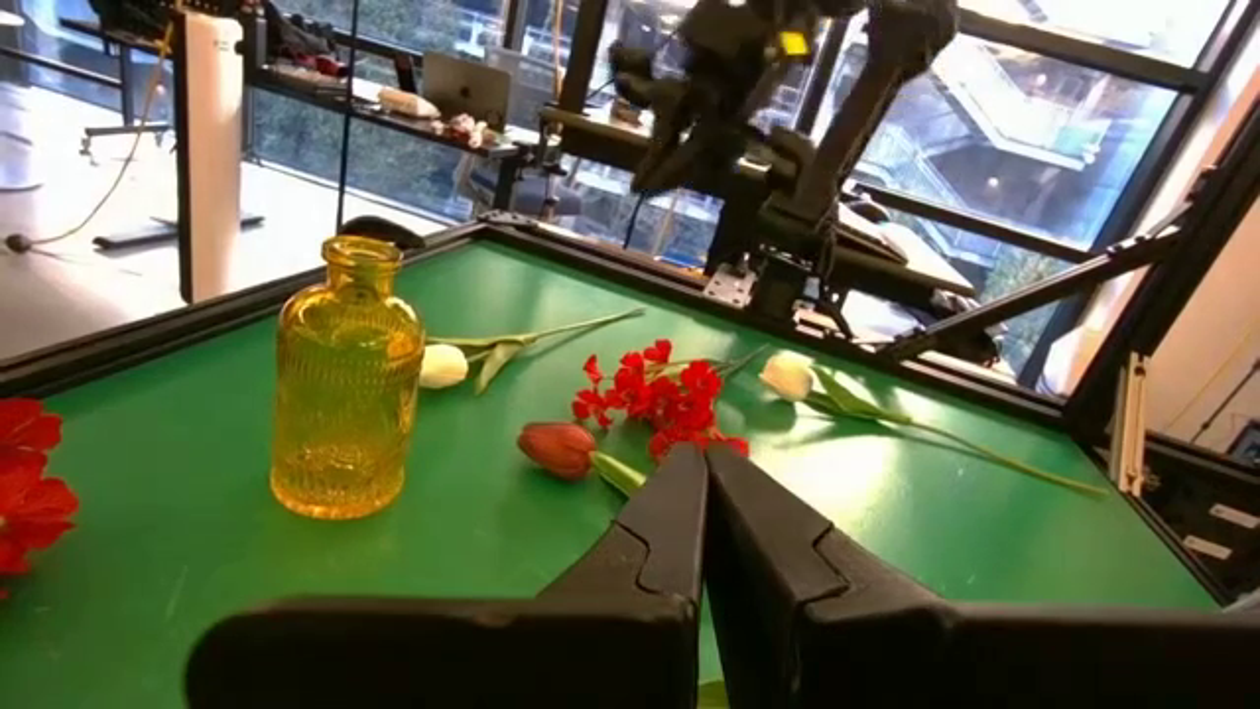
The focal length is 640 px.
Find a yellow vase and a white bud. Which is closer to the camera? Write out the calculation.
Yellow vase: at (351, 331), depth: about 28.1 cm
White bud: at (784, 375), depth: about 57.3 cm
Compare the depths: 28.1 < 57.3
Closer to the camera: yellow vase
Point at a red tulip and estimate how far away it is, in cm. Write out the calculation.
Pixel: (558, 444)
Edge pixels: (524, 451), (591, 451)
Span in pixels = 591 - 524 = 67 px
True span: about 4.0 cm
Depth = focal length * true span / span in pixels = 640 * 4.0 / 67 = 38.2 cm
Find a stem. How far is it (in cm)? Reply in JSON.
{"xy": [999, 459], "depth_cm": 60.6}
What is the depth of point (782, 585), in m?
0.06
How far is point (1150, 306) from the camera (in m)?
0.65
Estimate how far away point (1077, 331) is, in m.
2.96
